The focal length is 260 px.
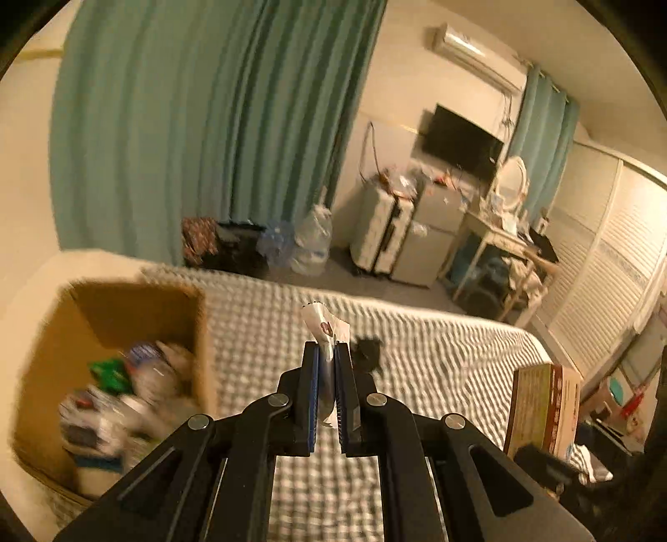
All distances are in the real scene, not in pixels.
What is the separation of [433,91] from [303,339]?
2004 millimetres

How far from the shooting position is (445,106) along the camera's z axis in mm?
1413

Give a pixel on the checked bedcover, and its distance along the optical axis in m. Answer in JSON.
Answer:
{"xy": [438, 355], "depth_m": 0.481}

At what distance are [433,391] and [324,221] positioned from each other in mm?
1260

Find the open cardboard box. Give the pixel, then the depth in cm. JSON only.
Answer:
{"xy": [125, 375], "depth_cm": 26.7}

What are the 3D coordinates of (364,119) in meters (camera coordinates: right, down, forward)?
(0.296, -1.191, 1.560)

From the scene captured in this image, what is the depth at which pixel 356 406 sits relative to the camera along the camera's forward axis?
0.242 ft

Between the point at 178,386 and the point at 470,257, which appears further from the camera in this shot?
the point at 470,257

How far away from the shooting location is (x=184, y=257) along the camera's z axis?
1.339m

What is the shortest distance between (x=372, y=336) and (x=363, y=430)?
0.425m

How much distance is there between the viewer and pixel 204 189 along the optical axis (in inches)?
61.06

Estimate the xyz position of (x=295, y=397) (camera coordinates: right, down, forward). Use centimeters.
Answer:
(-0.9, 3.7, 7.8)

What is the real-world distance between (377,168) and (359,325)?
161.3 cm

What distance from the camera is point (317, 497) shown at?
0.778 ft

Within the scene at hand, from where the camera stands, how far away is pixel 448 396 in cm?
40.2

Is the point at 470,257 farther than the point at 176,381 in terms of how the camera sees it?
Yes

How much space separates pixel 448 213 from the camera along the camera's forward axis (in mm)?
1577

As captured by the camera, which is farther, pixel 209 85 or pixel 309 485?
pixel 209 85

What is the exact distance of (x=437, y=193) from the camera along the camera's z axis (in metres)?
1.507

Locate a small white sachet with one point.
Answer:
[325,329]
